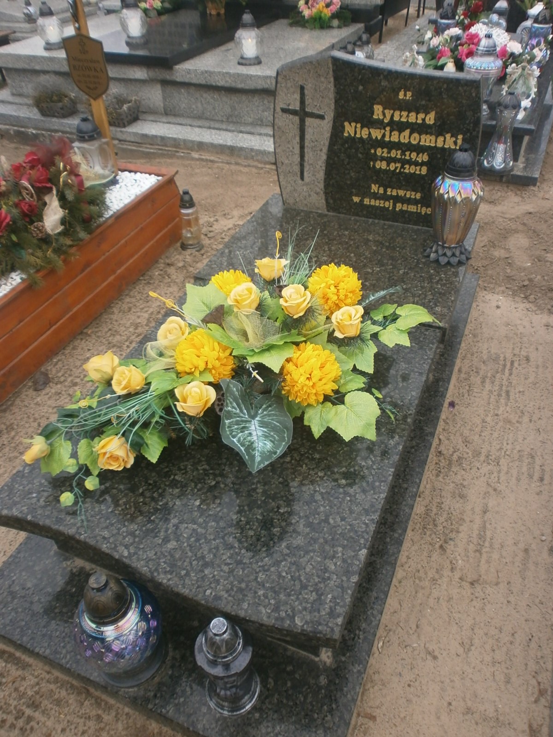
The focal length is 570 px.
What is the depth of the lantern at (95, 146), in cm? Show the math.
Opposite edges: (85, 115), (100, 184)
Real size ≈ 33.0 cm
Size in the image = √((100 − 85)² + (184 − 115)²) = 71 px
Depth = focal length × real size / size in the image = 570 × 33.0 / 71 = 264.9 cm
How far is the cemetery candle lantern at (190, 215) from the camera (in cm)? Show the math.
Opposite edges: (187, 189), (190, 249)
Real size ≈ 28.3 cm
Size in the image = √((190 − 187)² + (249 − 189)²) = 60 px
Depth = focal length × real size / size in the image = 570 × 28.3 / 60 = 268.9 cm
